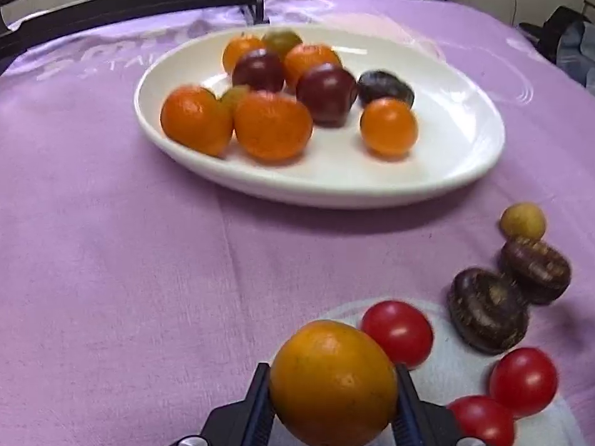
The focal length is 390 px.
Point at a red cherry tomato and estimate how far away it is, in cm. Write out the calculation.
Pixel: (393, 324)
Opposite edges: (375, 304), (426, 357)
Span in the image = sqrt((426 - 375)^2 + (357 - 304)^2) = 74 px
Actual span: about 3.0 cm
Depth = focal length * actual span / span in the image = 390 * 3.0 / 74 = 15.8 cm
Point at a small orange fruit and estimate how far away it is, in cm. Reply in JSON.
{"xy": [390, 129], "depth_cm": 21.3}
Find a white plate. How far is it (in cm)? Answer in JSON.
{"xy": [459, 146], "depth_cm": 24.9}
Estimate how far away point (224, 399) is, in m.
0.142
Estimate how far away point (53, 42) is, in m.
0.326
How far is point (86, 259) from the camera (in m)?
0.167
